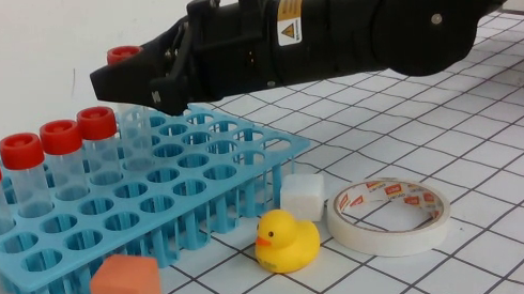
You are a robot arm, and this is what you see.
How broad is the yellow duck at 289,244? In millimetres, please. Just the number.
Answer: 48
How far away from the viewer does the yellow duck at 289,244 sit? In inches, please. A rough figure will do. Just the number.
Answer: 19
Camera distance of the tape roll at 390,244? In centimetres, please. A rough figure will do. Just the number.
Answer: 48
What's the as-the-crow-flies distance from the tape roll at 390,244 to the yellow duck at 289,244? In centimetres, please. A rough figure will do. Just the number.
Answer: 8
